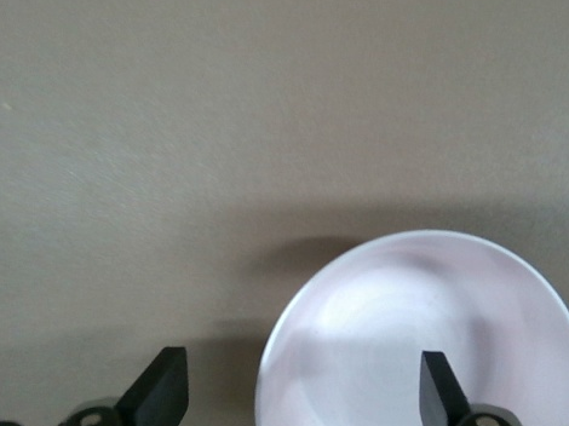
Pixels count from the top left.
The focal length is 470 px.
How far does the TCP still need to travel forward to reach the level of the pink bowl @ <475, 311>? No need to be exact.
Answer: 4cm
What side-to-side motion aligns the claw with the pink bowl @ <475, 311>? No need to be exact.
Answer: 7cm right
